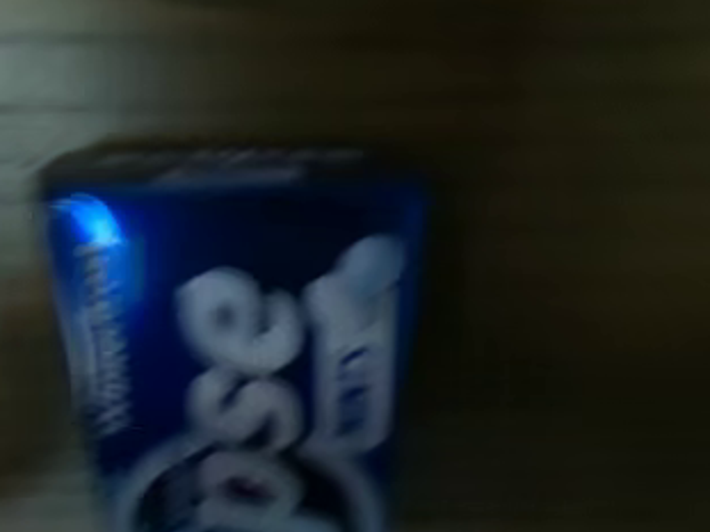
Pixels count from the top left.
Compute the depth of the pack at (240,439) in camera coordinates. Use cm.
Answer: That's 7.8 centimetres.
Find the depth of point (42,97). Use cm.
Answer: It's 8.5 centimetres away.
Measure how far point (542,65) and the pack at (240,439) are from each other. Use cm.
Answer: 5.4 centimetres or so.
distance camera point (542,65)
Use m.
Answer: 0.090 metres or so.
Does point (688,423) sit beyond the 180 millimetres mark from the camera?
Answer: no
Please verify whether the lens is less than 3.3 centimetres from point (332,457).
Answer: no
